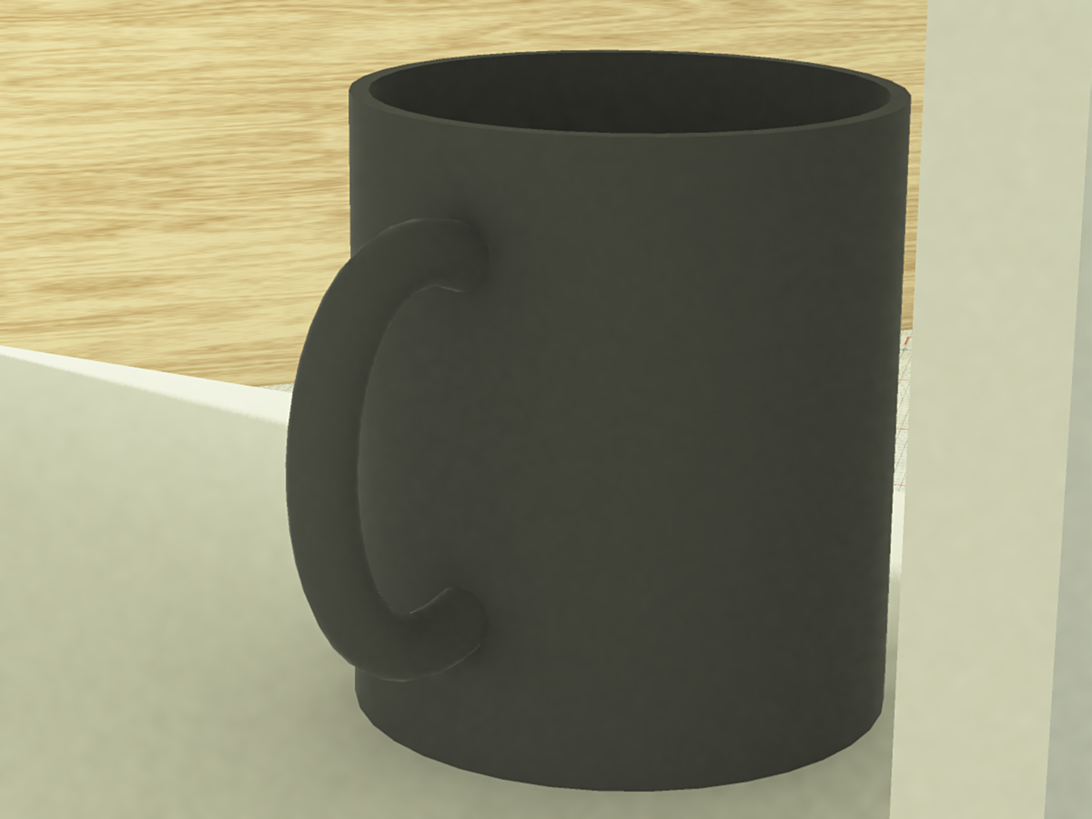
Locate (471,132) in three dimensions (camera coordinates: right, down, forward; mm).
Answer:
(-11, -39, 382)

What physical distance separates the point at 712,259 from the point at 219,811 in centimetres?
10.8

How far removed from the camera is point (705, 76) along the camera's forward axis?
0.455 metres

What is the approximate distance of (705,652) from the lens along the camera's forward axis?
398 mm

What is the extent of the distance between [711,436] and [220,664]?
10.8 cm

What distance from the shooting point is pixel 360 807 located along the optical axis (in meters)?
0.396

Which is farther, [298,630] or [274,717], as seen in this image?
[298,630]

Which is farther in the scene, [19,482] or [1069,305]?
[19,482]

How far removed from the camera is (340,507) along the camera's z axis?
0.367 metres

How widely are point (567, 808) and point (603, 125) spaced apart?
125 mm

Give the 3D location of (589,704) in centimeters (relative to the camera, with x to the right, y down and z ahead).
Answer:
(0.6, 4.4, 39.9)

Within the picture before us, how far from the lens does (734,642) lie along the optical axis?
0.399 metres

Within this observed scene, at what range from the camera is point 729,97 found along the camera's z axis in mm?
454

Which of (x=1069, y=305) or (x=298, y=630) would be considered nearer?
(x=1069, y=305)

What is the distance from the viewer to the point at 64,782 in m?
0.404

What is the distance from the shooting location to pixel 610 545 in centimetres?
39.2

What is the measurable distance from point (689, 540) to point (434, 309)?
0.050m

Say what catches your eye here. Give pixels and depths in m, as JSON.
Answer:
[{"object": "mug", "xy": [610, 413], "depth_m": 0.387}]
